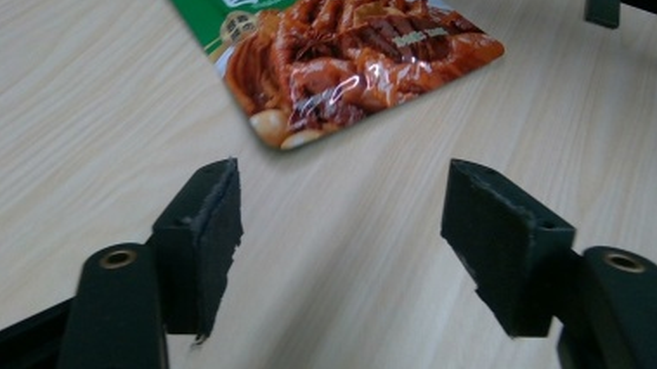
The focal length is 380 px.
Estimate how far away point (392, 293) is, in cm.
15.4
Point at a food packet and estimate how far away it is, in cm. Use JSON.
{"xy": [333, 44], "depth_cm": 21.6}
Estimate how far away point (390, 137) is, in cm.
19.8
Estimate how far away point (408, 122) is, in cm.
20.4
